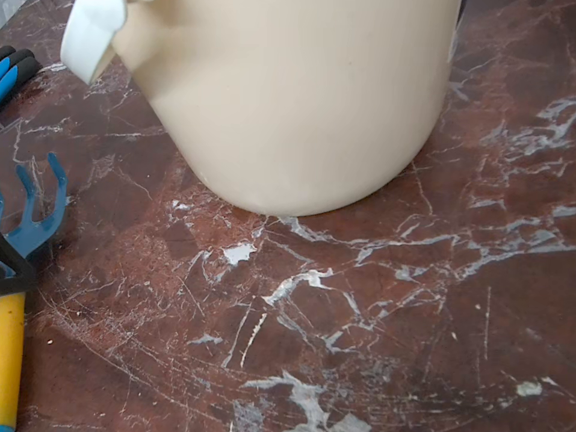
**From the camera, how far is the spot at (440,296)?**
8.9 inches

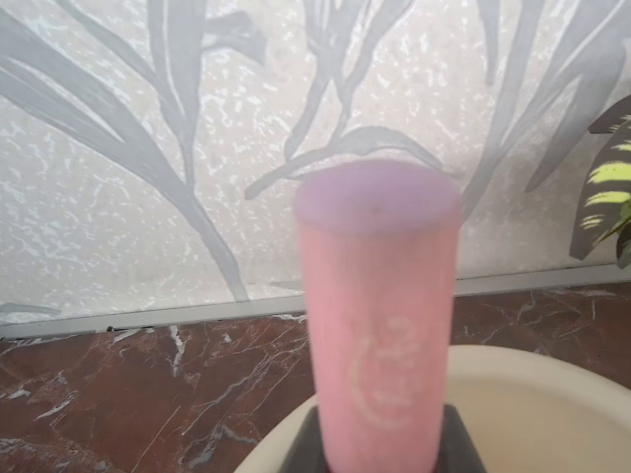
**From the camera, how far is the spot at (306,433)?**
3.4 inches

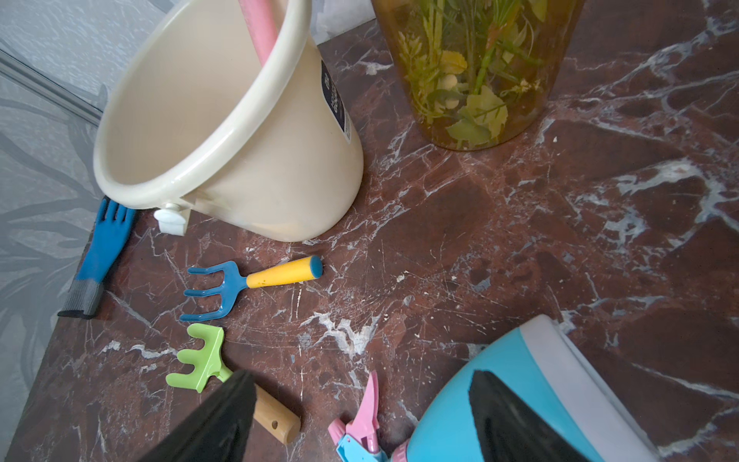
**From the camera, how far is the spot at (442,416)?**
6.9 inches

